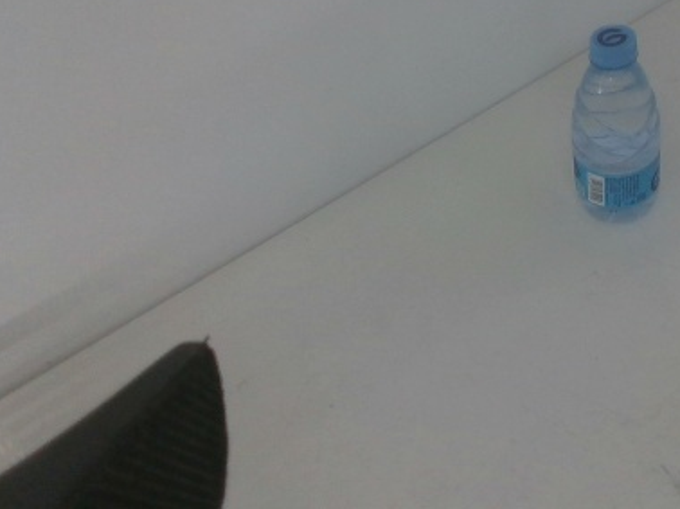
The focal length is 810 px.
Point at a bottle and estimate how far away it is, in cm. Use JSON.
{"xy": [614, 114], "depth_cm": 56.5}
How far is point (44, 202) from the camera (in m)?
0.581
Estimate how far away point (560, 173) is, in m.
0.702
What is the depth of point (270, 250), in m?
0.708
